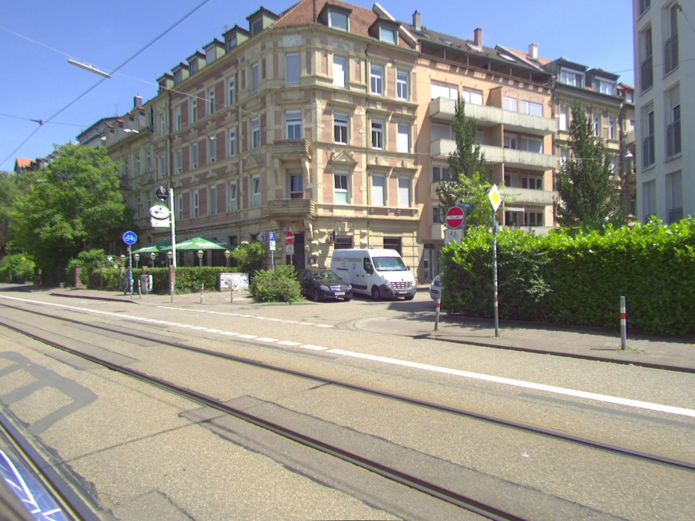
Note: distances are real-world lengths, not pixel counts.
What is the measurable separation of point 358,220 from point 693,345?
2074 centimetres

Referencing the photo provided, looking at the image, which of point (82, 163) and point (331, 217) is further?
point (82, 163)

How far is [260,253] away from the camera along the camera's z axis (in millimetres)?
25661

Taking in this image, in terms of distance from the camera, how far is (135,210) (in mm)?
41430

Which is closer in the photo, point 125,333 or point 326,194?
point 125,333

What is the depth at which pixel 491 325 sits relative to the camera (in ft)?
34.1

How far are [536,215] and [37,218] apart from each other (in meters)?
38.5

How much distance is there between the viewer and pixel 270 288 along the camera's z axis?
18.8 meters

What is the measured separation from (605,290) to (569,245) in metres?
1.23

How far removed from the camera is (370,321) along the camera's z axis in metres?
12.3

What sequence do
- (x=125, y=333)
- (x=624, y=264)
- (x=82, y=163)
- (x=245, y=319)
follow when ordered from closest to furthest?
(x=624, y=264) → (x=125, y=333) → (x=245, y=319) → (x=82, y=163)

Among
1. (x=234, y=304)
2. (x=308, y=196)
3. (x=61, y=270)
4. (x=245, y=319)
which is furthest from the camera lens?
(x=61, y=270)

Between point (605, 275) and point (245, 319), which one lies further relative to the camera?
point (245, 319)

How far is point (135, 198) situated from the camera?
41561 millimetres

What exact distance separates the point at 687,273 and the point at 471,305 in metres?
4.53

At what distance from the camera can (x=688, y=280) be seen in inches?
319

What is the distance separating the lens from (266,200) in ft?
88.5

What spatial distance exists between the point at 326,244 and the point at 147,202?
72.2 ft

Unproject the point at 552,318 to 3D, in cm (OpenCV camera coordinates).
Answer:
(526, 144, 1096)

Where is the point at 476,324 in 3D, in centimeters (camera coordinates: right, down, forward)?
(328, 157, 1091)

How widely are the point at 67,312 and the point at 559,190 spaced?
34751mm

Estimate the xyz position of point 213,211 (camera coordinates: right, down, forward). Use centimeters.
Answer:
(-983, -349, 3201)

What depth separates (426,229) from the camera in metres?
29.7
